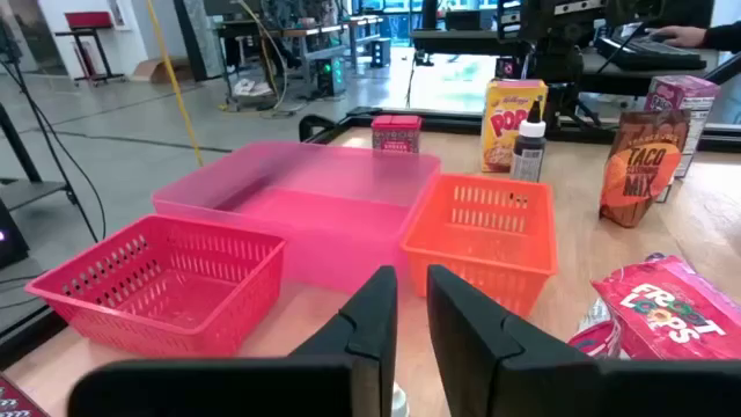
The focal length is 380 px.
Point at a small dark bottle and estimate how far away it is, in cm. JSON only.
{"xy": [528, 151], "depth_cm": 43.5}
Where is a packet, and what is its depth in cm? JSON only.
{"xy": [644, 158], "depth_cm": 36.4}
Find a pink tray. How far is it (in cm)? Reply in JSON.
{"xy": [330, 197], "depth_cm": 49.3}
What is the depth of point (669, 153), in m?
0.366
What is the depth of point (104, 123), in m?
4.024
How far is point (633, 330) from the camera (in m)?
0.125
